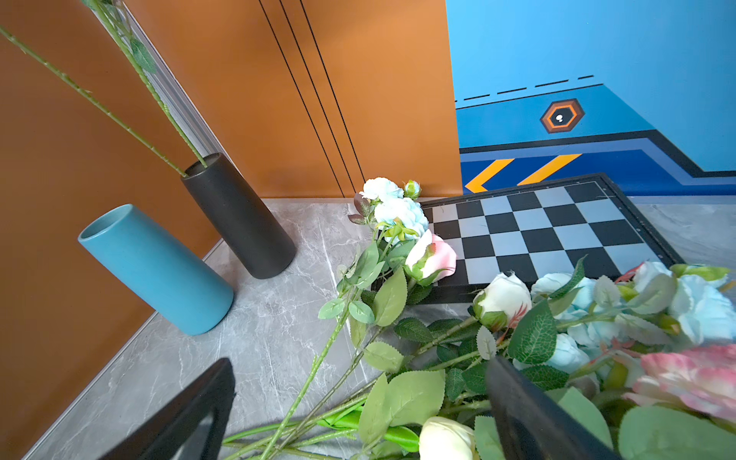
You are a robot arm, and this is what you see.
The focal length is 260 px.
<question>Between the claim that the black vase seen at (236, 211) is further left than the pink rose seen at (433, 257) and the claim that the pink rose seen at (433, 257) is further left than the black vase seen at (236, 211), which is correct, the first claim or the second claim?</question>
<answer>The first claim.</answer>
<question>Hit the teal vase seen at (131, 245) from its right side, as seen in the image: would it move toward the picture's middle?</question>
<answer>No.</answer>
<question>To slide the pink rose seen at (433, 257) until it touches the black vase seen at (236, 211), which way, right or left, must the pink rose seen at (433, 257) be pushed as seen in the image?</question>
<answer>Left.</answer>
